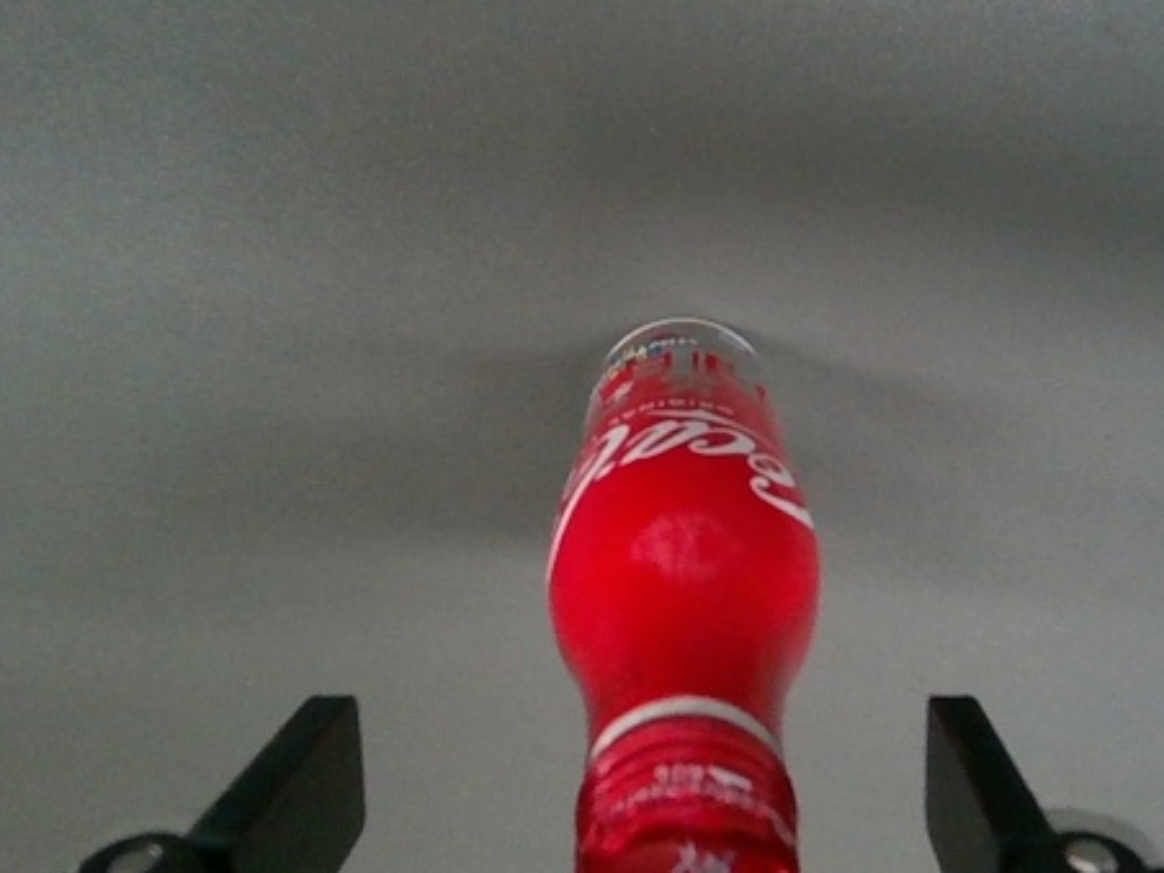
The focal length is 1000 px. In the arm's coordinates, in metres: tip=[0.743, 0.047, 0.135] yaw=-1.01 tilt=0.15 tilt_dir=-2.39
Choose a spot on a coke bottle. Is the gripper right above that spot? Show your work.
Coke bottle: at (686, 557)
Where the gripper would land: (631, 718)
Gap right in the picture ~ 0.009 m
Gap up in the picture ~ 0.025 m
Picture right, in the arm's axes = (cos(yaw), sin(yaw)) = (cos(-1.01), sin(-1.01)) = (0.532, -0.847)
Picture up, in the arm's axes = (-sin(yaw), cos(yaw)) = (0.847, 0.532)
Move = gap right * picture right + gap up * picture up = 0.009 * (0.532, -0.847) + 0.025 * (0.847, 0.532) = (0.026, 0.006) m
Goal = tip + move = (0.743, 0.047) + (0.026, 0.006) = (0.769, 0.053) m
Distance to move = sqrt(0.026**2 + 0.006**2) = 0.027 m
Lined up (within 0.02 m)? 0.027 >= 0.02, so no
